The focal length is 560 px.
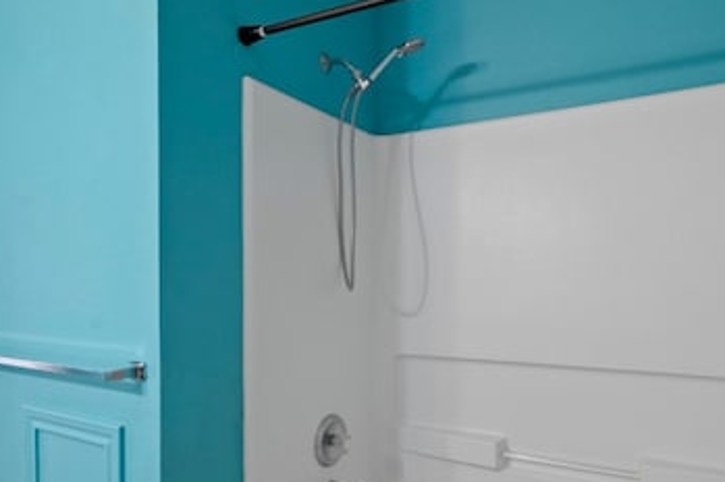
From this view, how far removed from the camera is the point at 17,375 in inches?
63.4

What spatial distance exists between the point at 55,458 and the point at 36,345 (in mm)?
313

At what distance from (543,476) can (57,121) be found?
178cm

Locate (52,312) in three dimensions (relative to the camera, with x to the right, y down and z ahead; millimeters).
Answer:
(-836, 203, 1535)

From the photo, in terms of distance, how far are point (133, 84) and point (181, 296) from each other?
519 mm

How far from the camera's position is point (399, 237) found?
2.07 m

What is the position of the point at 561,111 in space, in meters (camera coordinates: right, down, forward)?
(0.64, -0.40, 1.81)

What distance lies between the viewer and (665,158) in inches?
64.2

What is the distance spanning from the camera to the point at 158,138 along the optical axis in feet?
4.41

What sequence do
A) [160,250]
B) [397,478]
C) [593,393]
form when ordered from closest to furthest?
1. [160,250]
2. [593,393]
3. [397,478]

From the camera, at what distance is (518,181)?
186cm

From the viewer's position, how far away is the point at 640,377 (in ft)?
5.28

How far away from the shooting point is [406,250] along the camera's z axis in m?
2.06

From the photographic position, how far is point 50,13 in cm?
162

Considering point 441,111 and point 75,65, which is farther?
point 441,111

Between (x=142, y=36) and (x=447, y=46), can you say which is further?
(x=447, y=46)

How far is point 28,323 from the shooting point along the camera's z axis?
1595 millimetres

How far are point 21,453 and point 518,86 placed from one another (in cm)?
190

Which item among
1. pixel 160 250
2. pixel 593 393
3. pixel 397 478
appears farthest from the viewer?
pixel 397 478

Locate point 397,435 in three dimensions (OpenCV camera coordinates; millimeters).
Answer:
(134, 724, 1986)

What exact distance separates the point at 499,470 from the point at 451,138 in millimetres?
1159

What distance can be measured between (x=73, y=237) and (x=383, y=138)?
3.68 ft
